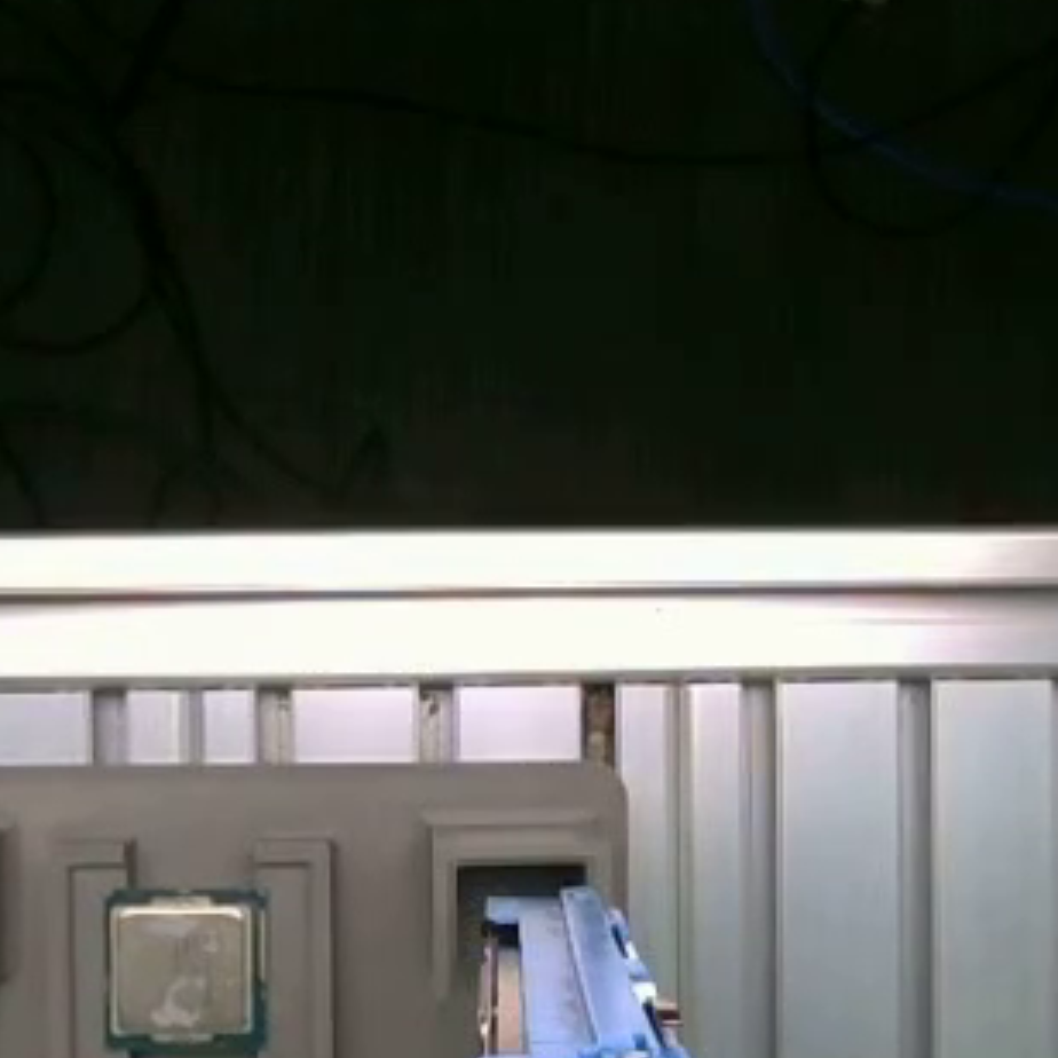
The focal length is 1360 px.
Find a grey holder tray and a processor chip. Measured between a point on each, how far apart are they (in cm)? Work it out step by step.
Grey holder tray: at (345, 822), depth ~ 32.2 cm
Processor chip: at (180, 966), depth ~ 30.9 cm
Gap in the image plane ~ 4.8 cm
Depth gap = 32.2 - 30.9 = 1.3 cm
Distance = sqrt(gap in the image plane**2 + depth gap**2) = sqrt(4.8**2 + 1.3**2) = 5.0 cm
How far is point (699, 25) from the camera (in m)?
1.16
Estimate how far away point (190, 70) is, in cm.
114.1
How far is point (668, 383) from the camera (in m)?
1.16
